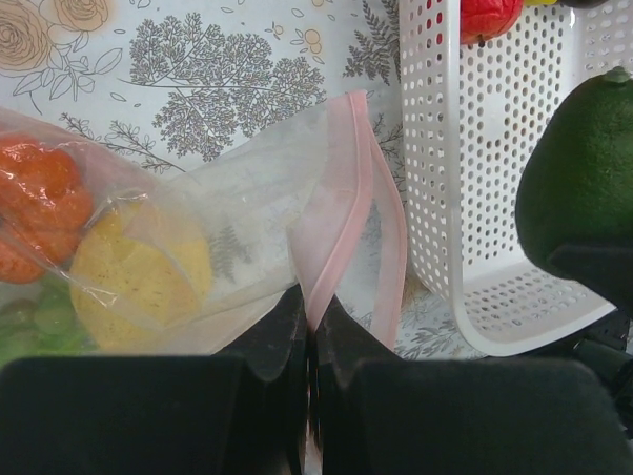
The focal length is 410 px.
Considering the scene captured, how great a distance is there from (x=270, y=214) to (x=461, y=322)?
6.13 inches

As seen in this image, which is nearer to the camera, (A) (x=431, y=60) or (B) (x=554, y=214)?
(B) (x=554, y=214)

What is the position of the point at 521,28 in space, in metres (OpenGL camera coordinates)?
(0.176, 0.180, -0.351)

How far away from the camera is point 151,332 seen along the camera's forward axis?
0.270 m

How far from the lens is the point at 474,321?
34.2cm

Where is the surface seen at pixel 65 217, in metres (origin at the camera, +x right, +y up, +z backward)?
(-0.146, 0.012, -0.238)

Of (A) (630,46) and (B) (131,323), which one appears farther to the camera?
(A) (630,46)

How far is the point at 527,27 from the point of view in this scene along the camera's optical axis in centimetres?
35.4

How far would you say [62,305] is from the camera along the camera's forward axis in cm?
24.9

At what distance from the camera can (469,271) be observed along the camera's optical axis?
1.300 feet

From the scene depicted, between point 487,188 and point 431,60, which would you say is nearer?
point 431,60

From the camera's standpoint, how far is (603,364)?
463 mm

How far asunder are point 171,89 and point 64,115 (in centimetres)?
6.3

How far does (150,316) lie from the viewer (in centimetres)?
26.7

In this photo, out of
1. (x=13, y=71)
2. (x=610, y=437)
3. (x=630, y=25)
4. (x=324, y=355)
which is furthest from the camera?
(x=630, y=25)

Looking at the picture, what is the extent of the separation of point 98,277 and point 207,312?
79 mm

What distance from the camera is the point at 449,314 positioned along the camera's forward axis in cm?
40.7

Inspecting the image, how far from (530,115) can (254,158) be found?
26.5 centimetres

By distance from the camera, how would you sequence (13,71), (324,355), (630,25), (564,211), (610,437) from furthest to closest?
(630,25) > (13,71) > (564,211) > (324,355) > (610,437)

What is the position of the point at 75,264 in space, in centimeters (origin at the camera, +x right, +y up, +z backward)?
(-14.5, -1.6, -24.6)

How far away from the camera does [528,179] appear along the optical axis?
0.580ft

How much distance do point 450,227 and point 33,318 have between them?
10.45 inches

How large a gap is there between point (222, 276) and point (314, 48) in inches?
6.89
